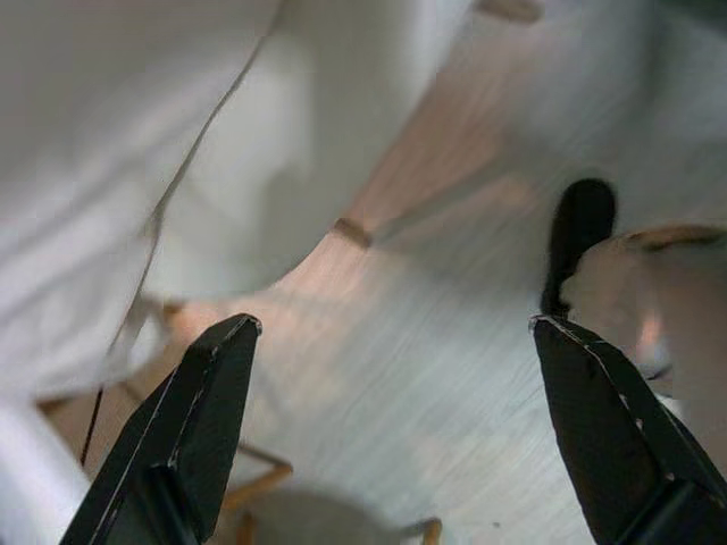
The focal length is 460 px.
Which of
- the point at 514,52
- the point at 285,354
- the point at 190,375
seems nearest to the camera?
the point at 190,375

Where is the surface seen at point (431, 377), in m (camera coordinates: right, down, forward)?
(0.087, 0.147, 0.640)

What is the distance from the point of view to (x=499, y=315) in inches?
23.60

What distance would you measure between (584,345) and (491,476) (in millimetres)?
643

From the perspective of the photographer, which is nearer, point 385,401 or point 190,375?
point 190,375

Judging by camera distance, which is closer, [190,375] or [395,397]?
[190,375]

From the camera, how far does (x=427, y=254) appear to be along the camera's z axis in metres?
0.605

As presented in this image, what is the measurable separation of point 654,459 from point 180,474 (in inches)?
2.77

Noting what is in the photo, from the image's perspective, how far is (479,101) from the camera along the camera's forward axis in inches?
21.96

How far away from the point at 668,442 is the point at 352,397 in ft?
2.089

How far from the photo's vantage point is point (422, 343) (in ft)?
2.082

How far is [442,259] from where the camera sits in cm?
60.2

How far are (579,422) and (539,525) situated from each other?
0.674m

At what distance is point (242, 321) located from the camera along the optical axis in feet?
0.322

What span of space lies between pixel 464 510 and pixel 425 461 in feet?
0.328

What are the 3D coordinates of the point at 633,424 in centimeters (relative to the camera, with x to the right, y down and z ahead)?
(4.2, 2.4, 7.2)

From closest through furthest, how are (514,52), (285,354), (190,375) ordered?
(190,375) < (514,52) < (285,354)

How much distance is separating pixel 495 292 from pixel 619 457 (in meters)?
0.535

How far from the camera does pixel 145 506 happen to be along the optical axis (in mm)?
68

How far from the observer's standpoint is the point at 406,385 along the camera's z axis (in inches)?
25.65

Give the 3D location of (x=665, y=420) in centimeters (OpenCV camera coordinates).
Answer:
(4.7, 2.3, 7.2)

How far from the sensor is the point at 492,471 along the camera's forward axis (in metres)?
0.654
